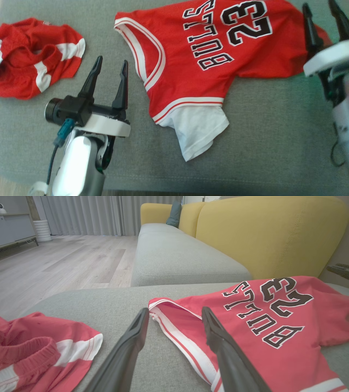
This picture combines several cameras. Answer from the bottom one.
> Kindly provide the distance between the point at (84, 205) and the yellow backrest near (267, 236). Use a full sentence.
In the real scene, the point at (84, 205) and the yellow backrest near (267, 236) are separated by 366.0 centimetres, point to point.
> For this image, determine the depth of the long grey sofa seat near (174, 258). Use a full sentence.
The long grey sofa seat near (174, 258) lies at roughly 62.1 centimetres from the camera.
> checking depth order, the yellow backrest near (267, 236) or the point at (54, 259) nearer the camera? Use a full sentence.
Of the yellow backrest near (267, 236) and the point at (54, 259), the shallower in depth is the yellow backrest near (267, 236).
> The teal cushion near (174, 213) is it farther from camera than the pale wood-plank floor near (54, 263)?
yes
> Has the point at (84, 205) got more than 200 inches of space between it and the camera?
no
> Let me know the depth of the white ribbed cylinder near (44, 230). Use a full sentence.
In this image, the depth of the white ribbed cylinder near (44, 230) is roughly 225.5 centimetres.
